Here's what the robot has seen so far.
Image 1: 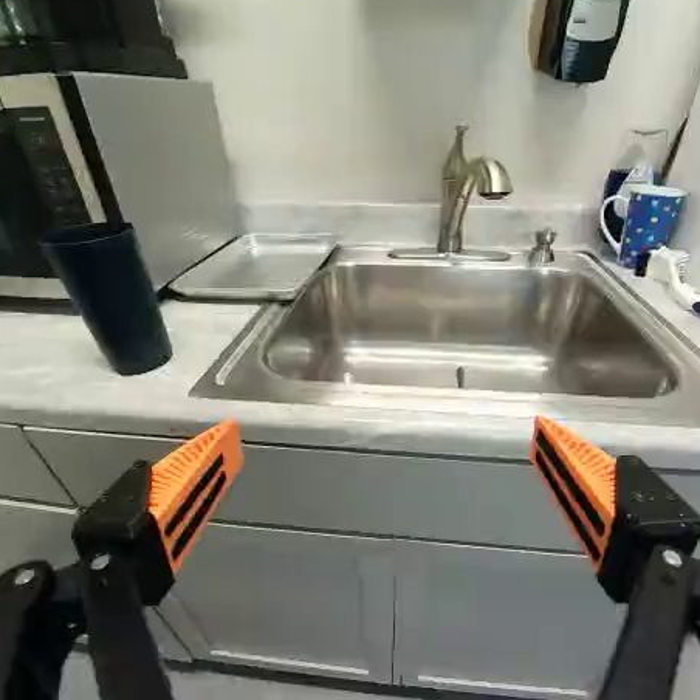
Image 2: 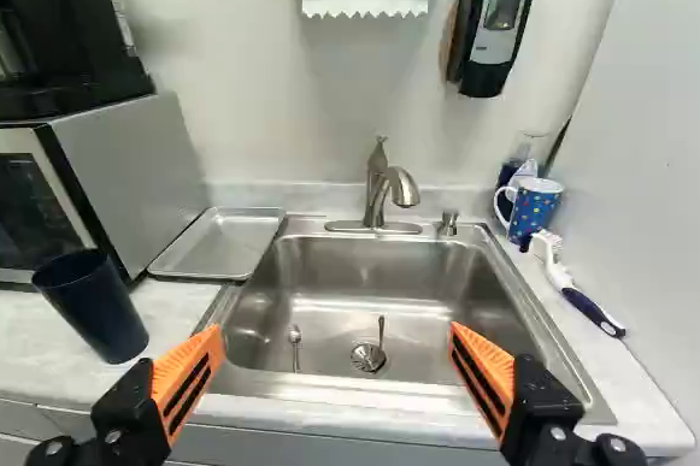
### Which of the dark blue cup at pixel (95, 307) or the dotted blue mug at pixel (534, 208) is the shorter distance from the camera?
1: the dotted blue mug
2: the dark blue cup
2

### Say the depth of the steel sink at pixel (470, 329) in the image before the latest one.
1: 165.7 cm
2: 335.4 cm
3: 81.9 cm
3

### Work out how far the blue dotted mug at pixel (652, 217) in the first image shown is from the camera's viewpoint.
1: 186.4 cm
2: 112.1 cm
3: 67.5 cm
3

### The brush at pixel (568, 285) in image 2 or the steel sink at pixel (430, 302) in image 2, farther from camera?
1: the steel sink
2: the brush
1

